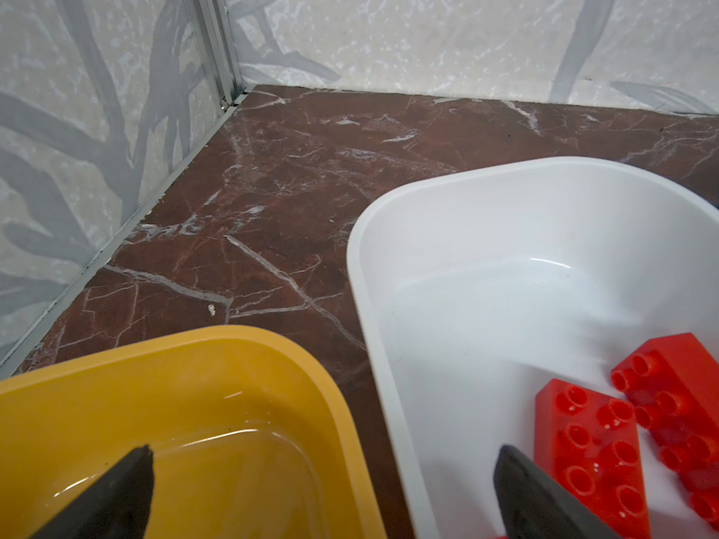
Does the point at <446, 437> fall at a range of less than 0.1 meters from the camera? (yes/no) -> No
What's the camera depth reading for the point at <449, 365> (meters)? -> Roughly 0.188 meters
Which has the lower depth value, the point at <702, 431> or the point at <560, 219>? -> The point at <702, 431>
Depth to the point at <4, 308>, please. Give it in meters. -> Roughly 0.235 meters
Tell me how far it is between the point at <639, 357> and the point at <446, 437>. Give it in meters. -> Roughly 0.093 meters
